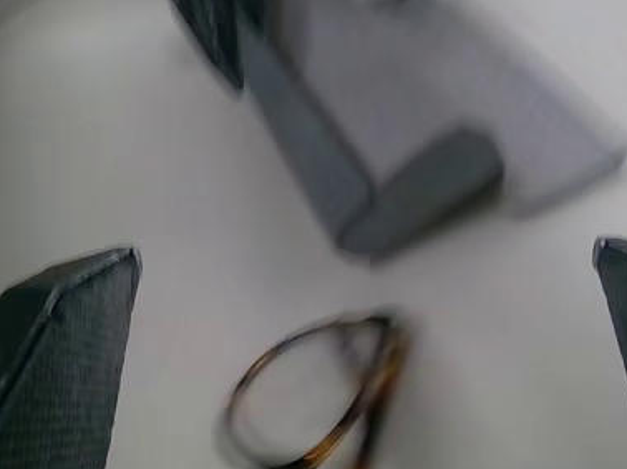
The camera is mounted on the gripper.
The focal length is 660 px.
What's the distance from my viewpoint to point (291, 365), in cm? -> about 19.2 centimeters
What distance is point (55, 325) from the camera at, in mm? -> about 70 millimeters
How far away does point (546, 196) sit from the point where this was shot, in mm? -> about 226 millimeters
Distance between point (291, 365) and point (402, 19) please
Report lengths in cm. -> about 17.1 centimeters
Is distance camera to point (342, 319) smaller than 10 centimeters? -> no
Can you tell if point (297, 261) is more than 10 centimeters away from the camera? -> yes
